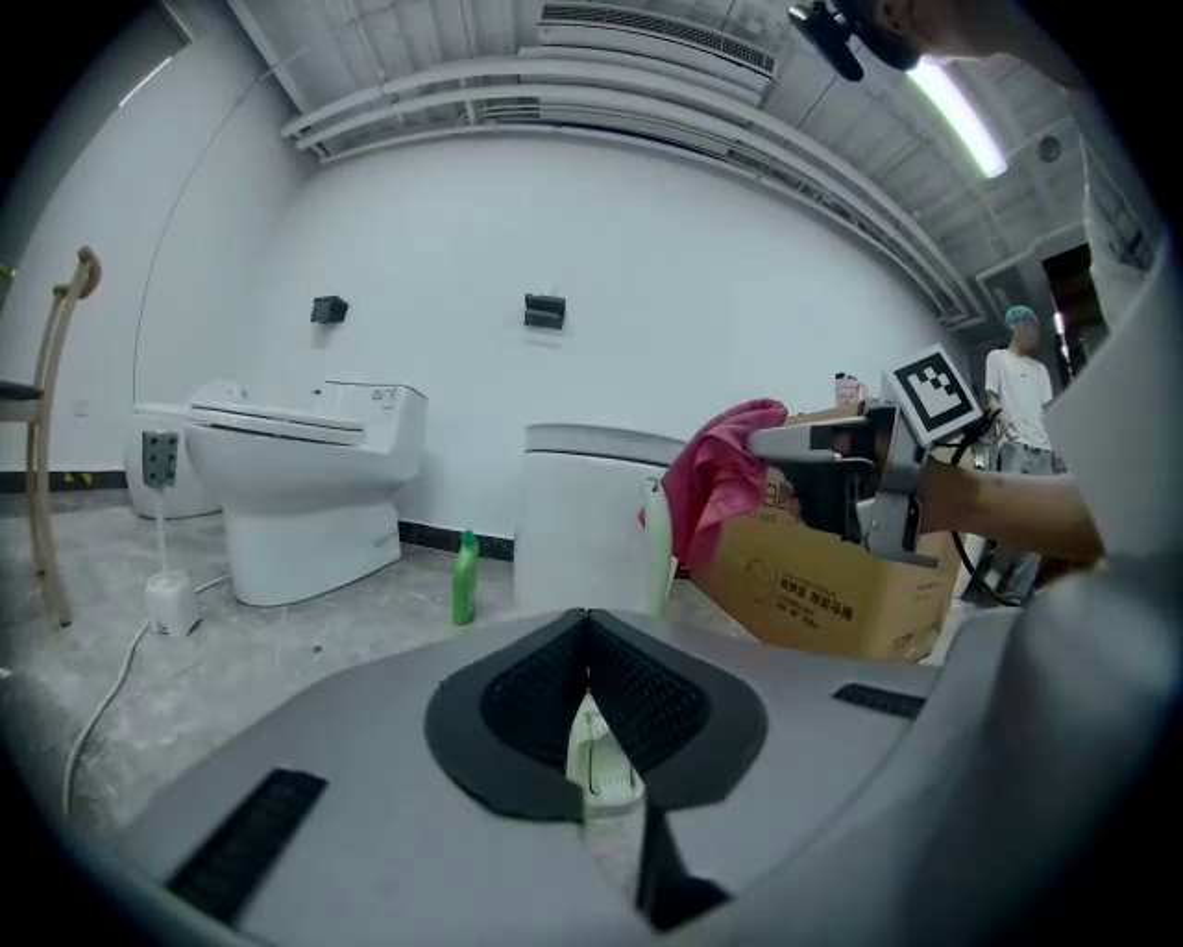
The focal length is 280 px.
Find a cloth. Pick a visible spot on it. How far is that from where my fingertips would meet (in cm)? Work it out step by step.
Where the fingertips would meet: pixel (605, 605), depth ≈ 11.0 cm
Cloth: pixel (723, 470), depth ≈ 25.0 cm
Forward = object depth − fingertip depth = 25.0 − 11.0 = 14.0 cm
Right of the fingertips ≈ 12.3 cm
Down from the fingertips ≈ -6.0 cm
Distance = √(forward² + right² + down²) = √(14.0² + 12.3² + (-6.0)²) = 19.6 cm
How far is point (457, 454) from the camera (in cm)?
109.5
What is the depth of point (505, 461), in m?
1.111
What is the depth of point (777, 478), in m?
0.732
